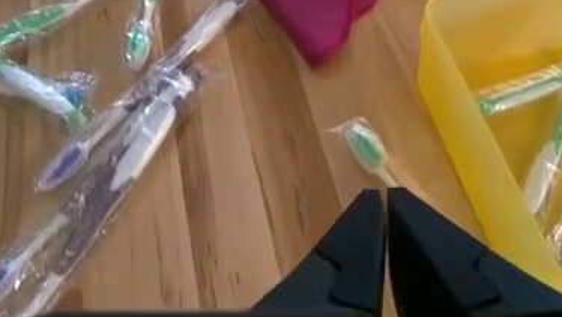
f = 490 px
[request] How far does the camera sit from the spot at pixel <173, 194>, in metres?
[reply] around 0.296 metres
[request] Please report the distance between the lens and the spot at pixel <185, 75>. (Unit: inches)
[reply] around 13.0 inches
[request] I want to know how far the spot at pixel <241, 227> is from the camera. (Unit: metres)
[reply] around 0.286 metres
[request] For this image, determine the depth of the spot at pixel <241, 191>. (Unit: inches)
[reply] around 11.7 inches
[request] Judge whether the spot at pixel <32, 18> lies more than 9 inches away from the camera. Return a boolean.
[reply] true
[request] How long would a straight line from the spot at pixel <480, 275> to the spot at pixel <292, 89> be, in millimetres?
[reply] around 274 millimetres
